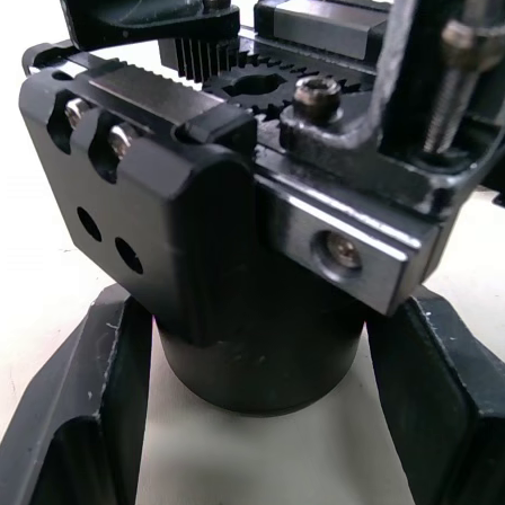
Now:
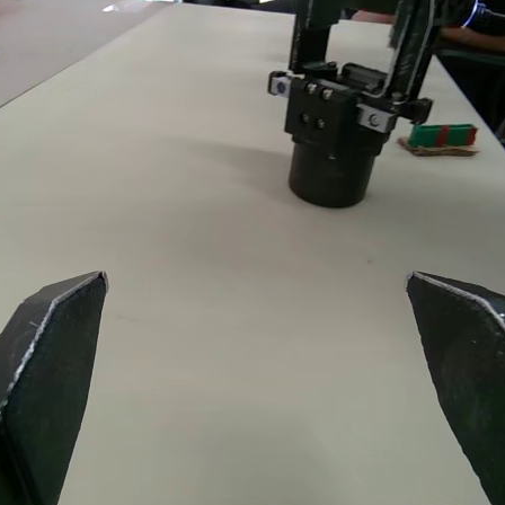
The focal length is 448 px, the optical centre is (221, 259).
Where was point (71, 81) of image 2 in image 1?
out of view
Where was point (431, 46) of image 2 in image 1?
moved
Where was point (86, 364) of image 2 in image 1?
on the gripper
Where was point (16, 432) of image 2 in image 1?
on the gripper
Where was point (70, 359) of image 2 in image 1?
on the gripper
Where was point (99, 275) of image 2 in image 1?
on the gripper
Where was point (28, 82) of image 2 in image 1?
out of view
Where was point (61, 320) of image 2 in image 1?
on the gripper
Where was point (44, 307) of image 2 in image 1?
on the gripper
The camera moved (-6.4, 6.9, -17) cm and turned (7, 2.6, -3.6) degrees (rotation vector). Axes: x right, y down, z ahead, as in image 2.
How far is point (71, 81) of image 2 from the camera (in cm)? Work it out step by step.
Match in image 1: out of view, so can't triangulate
Depth by eye ≈ 40.7 cm
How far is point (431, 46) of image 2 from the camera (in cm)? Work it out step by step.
Match in image 1: it moved, so can't triangulate
Depth by eye ≈ 19.4 cm
